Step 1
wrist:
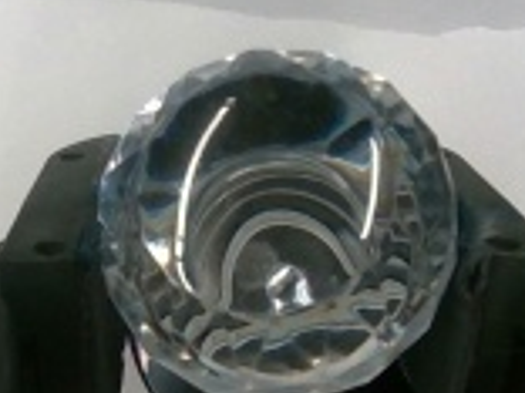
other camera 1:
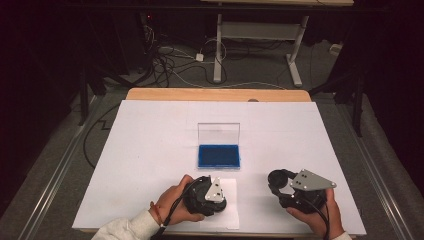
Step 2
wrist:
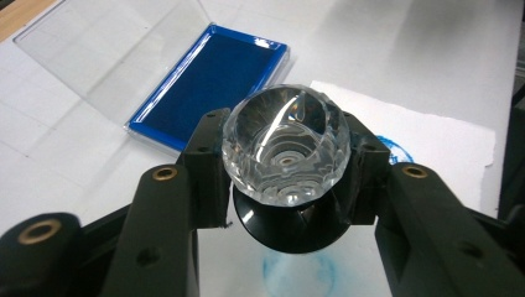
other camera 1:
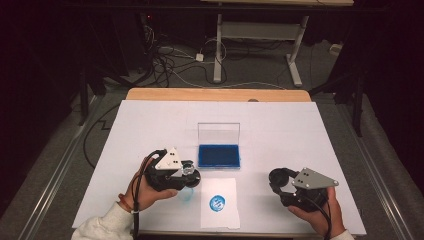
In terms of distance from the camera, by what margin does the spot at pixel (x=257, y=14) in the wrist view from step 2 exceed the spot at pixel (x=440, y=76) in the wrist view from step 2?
Roughly 2.3in.
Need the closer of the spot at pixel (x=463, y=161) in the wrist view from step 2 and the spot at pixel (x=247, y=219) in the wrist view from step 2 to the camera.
The spot at pixel (x=247, y=219) in the wrist view from step 2.
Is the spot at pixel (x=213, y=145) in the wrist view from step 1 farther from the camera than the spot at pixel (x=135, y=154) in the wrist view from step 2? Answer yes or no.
No.
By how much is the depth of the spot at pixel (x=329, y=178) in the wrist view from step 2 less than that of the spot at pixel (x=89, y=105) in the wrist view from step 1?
2.3in.
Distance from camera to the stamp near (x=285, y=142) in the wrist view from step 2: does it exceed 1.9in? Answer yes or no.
Yes.
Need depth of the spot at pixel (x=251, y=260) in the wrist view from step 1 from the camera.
Roughly 3.6in.
